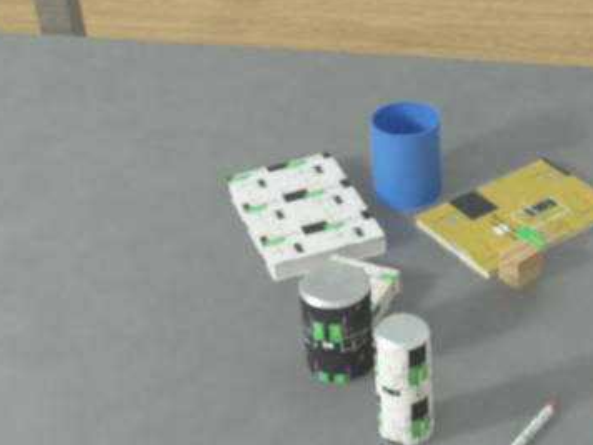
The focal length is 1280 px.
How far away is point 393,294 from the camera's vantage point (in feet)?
4.732

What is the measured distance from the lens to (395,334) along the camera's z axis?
1192 mm

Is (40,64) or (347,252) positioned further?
(40,64)

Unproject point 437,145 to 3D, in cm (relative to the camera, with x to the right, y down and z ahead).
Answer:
(17.3, -9.4, 156.3)

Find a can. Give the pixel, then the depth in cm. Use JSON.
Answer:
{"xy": [337, 322], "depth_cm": 128.8}

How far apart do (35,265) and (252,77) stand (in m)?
0.499

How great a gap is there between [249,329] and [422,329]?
0.290 metres

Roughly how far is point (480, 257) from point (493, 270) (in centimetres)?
2.6

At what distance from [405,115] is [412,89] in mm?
236

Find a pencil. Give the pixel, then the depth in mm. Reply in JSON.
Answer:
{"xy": [530, 430], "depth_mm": 1244}

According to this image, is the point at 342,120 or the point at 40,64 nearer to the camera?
the point at 342,120

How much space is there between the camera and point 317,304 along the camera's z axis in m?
1.282

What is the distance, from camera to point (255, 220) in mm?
1555

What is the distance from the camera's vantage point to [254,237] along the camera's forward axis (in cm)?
156.7

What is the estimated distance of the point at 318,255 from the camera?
1497 mm

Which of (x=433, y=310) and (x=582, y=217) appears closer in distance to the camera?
(x=433, y=310)

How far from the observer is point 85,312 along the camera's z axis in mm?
1479

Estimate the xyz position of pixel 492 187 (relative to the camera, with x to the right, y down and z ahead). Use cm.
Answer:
(24.5, -4.4, 159.4)

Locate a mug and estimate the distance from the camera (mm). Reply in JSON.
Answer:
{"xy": [405, 157], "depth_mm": 1547}

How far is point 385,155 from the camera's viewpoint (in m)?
1.557
